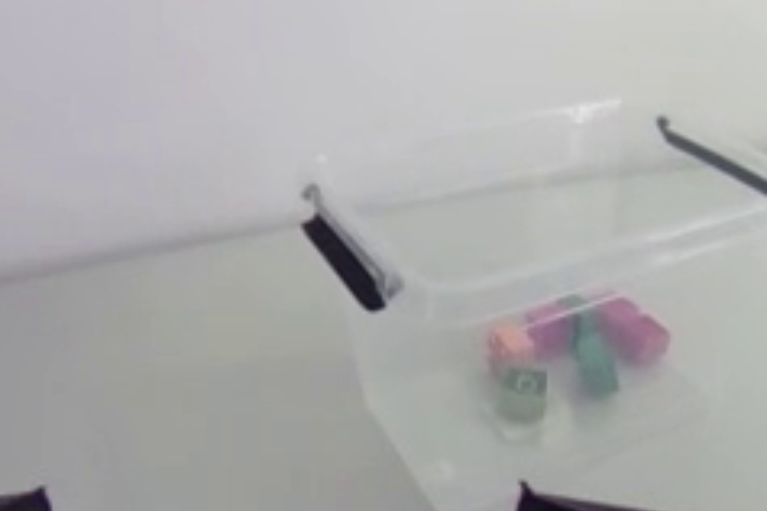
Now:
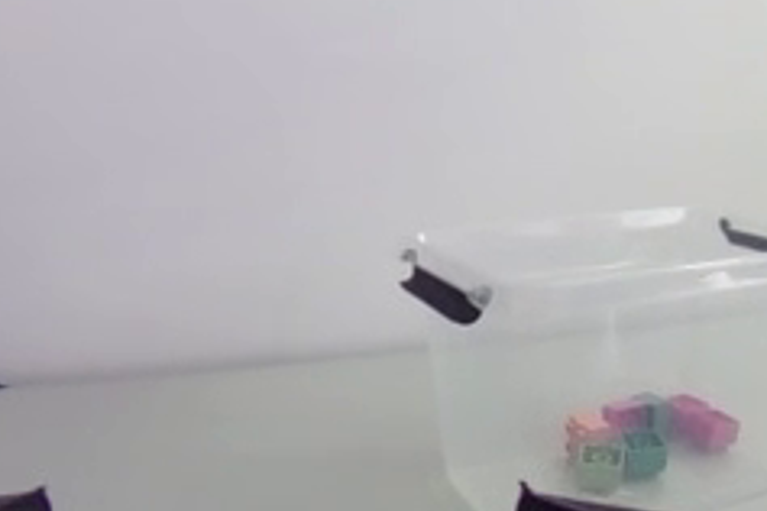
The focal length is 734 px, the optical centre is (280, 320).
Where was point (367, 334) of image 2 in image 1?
[271, 210]
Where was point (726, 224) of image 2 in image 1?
[664, 124]
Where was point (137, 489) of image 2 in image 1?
[53, 435]
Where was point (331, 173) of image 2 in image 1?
[223, 42]
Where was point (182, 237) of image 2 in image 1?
[68, 127]
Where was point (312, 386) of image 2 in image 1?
[221, 276]
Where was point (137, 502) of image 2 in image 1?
[55, 452]
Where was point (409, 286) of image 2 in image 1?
[310, 231]
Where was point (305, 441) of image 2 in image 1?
[218, 355]
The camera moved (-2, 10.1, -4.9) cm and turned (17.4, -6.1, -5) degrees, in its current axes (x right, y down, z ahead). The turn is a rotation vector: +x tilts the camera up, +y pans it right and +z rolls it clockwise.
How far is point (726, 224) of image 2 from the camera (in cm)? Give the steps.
In image 1: (664, 124)
Lens distortion: too large to triangulate
Depth by eye ≈ 50.2 cm
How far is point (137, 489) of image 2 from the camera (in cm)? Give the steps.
In image 1: (53, 435)
Lens distortion: too large to triangulate
Depth by eye ≈ 55.0 cm
